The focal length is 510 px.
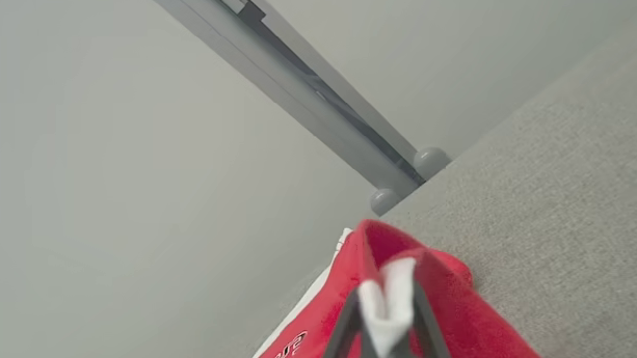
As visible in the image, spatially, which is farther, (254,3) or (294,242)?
(294,242)

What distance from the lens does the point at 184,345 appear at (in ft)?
2.645

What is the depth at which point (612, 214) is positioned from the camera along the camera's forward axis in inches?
7.25

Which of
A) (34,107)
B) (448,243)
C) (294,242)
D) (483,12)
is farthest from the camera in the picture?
(294,242)

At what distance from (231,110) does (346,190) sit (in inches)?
6.61

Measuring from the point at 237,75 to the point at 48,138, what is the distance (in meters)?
0.235

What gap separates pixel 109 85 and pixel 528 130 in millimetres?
466

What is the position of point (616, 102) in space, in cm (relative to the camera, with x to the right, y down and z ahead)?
(14.0, -3.7, 23.0)

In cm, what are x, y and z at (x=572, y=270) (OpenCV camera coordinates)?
(9.5, 3.4, 18.2)

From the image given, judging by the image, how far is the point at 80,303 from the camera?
76.2 cm

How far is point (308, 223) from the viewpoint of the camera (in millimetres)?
675

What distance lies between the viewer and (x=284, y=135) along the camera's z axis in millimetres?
610

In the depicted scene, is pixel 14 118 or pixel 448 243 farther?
pixel 14 118

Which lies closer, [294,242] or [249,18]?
[249,18]

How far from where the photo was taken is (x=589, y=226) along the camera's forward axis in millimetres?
189

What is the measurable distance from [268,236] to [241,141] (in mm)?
141

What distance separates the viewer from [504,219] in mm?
237

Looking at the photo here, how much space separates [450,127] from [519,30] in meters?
0.130

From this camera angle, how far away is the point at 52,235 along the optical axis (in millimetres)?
697

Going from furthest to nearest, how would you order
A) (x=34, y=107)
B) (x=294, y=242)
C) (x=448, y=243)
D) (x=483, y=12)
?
(x=294, y=242), (x=34, y=107), (x=483, y=12), (x=448, y=243)

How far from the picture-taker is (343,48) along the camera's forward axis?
55.6cm

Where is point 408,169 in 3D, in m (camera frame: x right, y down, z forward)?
(0.113, -0.012, 0.635)

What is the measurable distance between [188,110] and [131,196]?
0.144 meters
